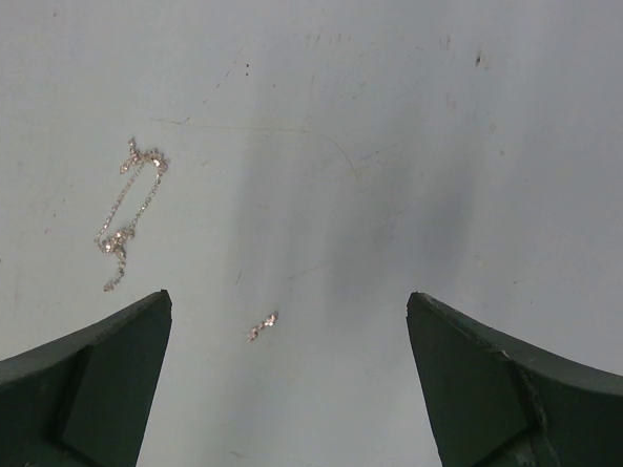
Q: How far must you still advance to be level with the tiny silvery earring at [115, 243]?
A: 13.1cm.
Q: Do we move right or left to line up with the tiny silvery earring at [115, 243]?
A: Left.
